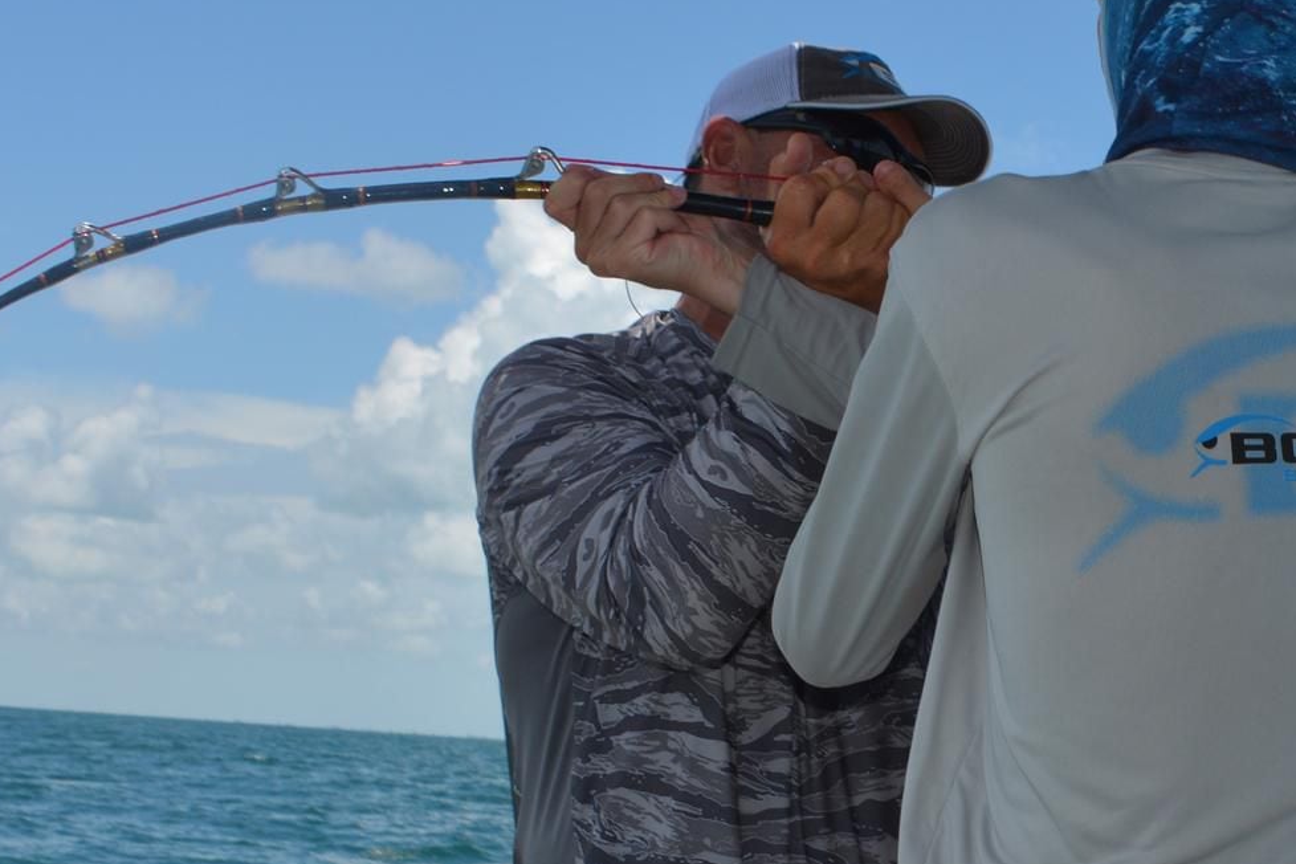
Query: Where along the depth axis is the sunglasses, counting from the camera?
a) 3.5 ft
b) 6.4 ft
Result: b
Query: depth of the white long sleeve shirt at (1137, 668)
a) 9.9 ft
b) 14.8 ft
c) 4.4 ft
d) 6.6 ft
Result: c
